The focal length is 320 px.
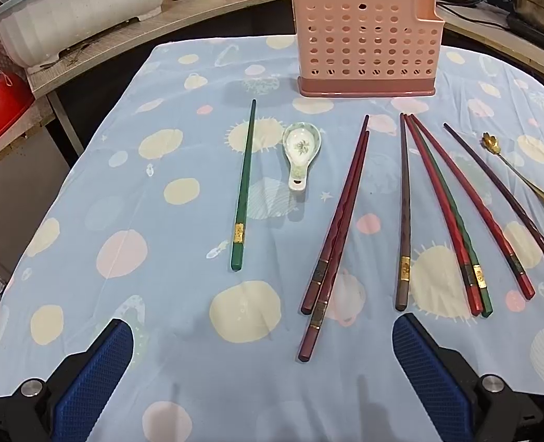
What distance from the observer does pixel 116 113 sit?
391 mm

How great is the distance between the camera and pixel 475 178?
0.872 ft

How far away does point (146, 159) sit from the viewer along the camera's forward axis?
1.049ft

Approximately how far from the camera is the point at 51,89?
0.424 metres

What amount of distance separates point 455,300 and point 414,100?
0.876 feet

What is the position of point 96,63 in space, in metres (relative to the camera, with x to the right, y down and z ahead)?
(-0.310, -0.283, 0.457)

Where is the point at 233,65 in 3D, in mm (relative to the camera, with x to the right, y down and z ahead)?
(-58, -240, 452)

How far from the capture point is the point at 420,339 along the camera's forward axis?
91 mm

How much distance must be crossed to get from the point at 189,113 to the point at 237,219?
0.191m

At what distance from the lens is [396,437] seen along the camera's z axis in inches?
5.57

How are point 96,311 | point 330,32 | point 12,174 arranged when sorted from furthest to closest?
point 12,174 > point 330,32 > point 96,311

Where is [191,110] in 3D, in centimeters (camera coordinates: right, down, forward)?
(-9.9, -13.8, 37.4)

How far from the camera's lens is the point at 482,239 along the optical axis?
0.224 meters

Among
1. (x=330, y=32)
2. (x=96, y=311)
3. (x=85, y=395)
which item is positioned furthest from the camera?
(x=330, y=32)

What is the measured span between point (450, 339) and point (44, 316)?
0.980ft

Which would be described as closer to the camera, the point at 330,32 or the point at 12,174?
the point at 330,32

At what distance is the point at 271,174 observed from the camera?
289mm

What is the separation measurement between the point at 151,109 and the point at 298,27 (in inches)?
8.50

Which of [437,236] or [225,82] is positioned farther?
[225,82]

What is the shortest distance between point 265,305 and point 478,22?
884mm

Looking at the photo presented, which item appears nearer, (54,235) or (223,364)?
(223,364)

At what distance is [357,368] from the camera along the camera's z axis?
173 millimetres

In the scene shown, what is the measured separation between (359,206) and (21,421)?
9.98 inches
